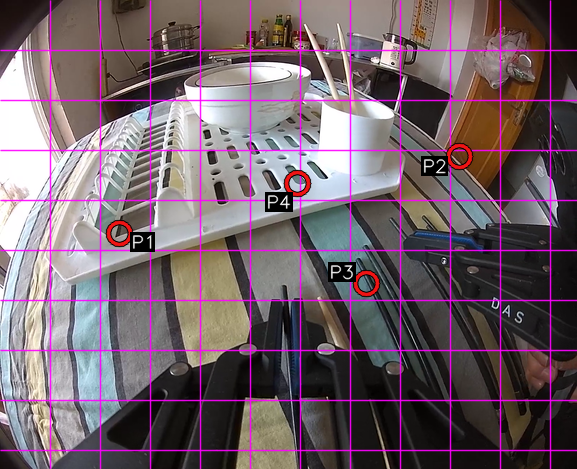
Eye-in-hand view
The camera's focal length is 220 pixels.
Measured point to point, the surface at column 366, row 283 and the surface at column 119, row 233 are twenty centimetres apart.
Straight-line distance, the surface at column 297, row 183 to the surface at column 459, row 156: two hundred three centimetres.
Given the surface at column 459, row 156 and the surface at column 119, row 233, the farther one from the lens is the surface at column 459, row 156.
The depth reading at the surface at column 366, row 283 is fourteen centimetres.
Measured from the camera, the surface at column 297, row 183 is nineteen centimetres away.
